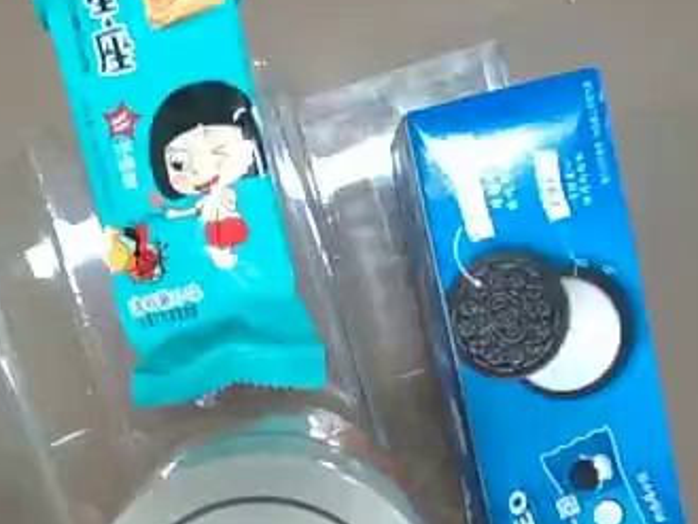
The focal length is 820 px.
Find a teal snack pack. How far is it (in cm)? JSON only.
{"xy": [138, 11], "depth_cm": 20.4}
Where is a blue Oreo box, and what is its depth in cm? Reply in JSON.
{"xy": [510, 181], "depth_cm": 24.8}
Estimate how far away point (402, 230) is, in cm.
32.2
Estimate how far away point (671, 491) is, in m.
0.259
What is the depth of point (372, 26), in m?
0.323
